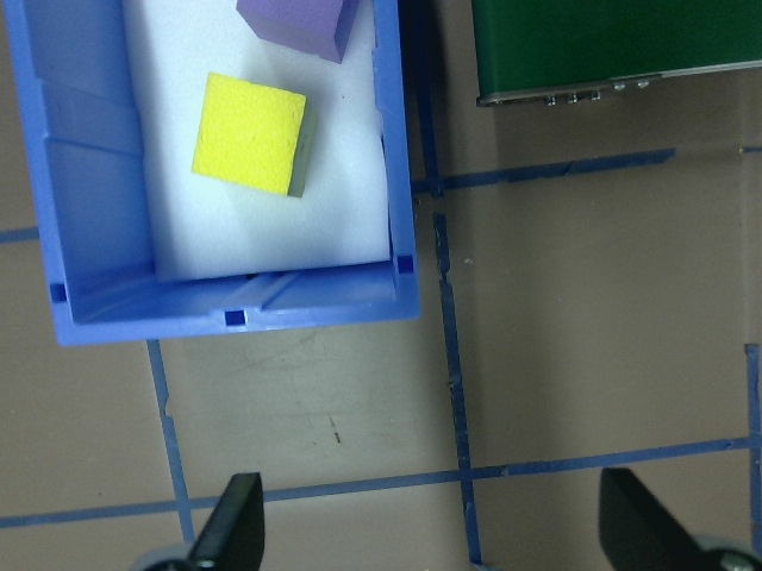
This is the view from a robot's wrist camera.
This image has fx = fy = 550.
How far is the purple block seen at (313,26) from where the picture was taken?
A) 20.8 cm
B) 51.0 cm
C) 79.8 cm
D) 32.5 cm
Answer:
D) 32.5 cm
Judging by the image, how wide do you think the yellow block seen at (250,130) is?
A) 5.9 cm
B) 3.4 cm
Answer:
A) 5.9 cm
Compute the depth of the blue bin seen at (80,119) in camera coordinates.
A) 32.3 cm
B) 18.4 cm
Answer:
A) 32.3 cm
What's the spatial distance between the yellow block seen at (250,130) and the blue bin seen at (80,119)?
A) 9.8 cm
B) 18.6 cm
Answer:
A) 9.8 cm
